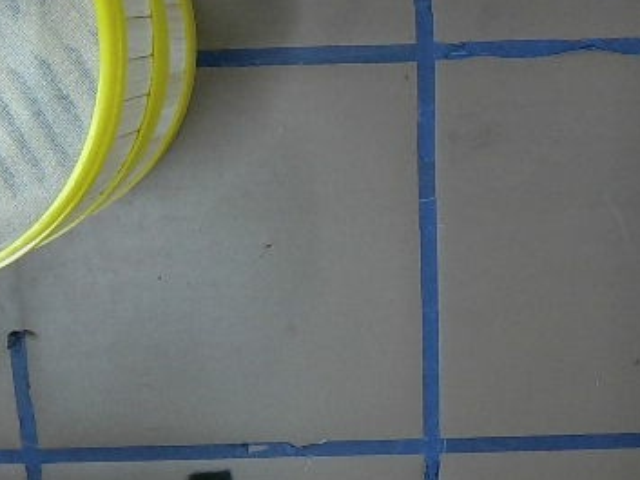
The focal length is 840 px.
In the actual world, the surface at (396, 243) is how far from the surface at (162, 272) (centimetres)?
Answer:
13.8
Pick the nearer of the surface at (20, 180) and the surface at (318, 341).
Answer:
surface at (20, 180)
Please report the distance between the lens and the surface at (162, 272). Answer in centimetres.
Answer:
51.0
